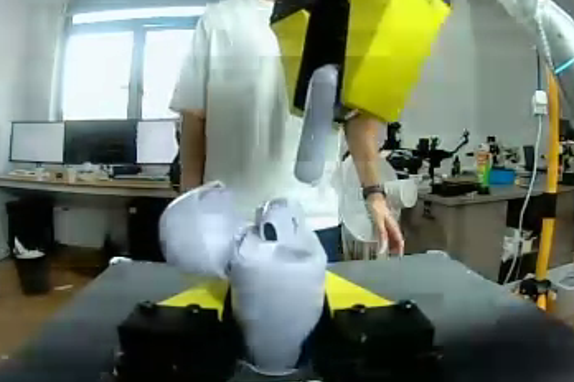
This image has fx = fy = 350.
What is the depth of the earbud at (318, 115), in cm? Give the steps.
True size ≈ 3.4 cm
Opposite edges: (307, 184), (327, 65)
Apparent size = √((327 - 307)² + (184 - 65)²) = 121 px
Distance from the camera = focal length × true size / apparent size = 350 × 3.4 / 121 = 9.8 cm
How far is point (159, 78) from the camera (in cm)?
291.9
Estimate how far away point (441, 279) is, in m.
0.522
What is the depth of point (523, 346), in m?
0.274
